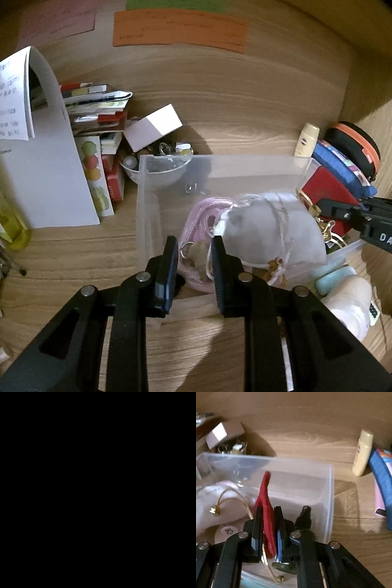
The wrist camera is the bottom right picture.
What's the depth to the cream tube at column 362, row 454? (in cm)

22.6 centimeters

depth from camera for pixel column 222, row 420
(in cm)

25.9 centimeters

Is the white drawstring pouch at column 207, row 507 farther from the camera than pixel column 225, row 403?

No

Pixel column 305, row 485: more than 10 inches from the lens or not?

No

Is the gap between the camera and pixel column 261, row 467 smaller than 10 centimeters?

No

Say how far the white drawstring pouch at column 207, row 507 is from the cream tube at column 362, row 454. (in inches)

10.8 inches

